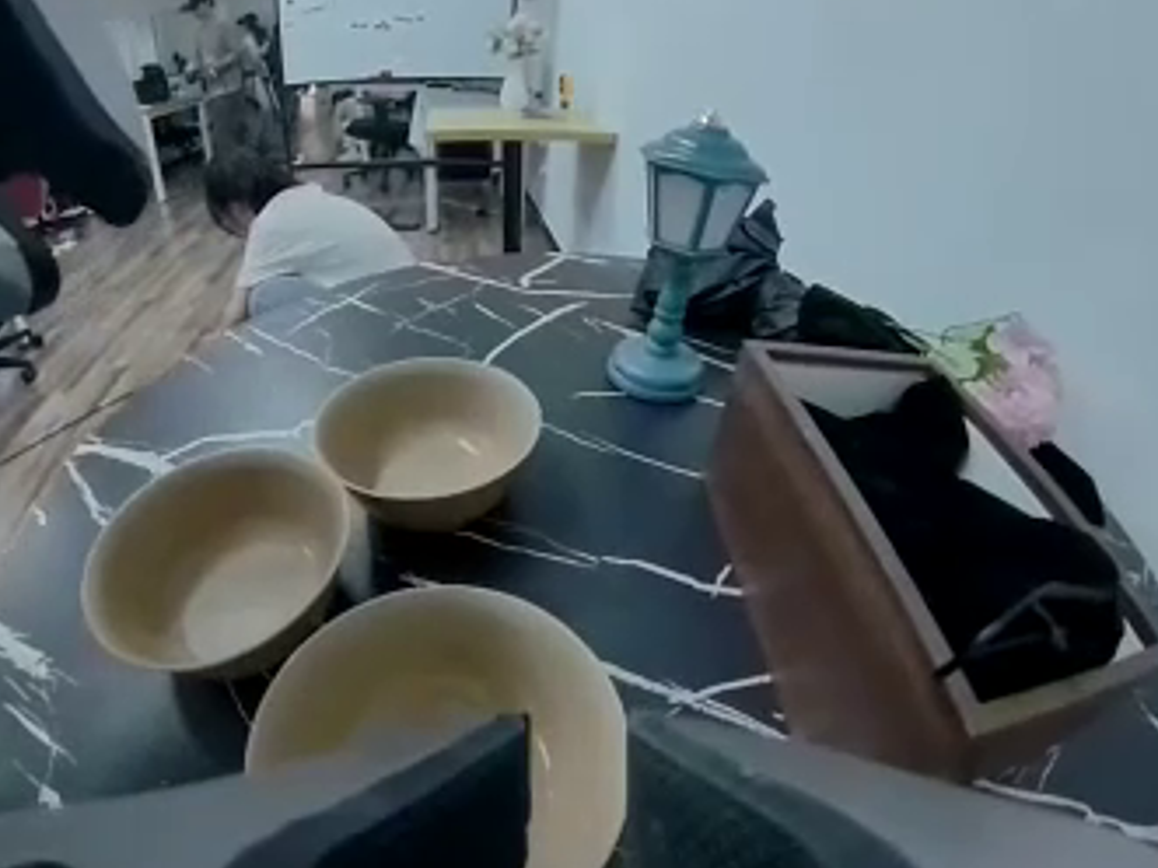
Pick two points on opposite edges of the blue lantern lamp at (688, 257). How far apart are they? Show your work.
Real span ≈ 18.8 cm
Edge pixels: (663, 400), (713, 117)
Span in the image = √((713 - 663)² + (400 - 117)²) = 287 px
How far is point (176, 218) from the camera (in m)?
2.794
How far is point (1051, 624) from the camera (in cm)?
12.0
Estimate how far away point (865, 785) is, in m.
0.070
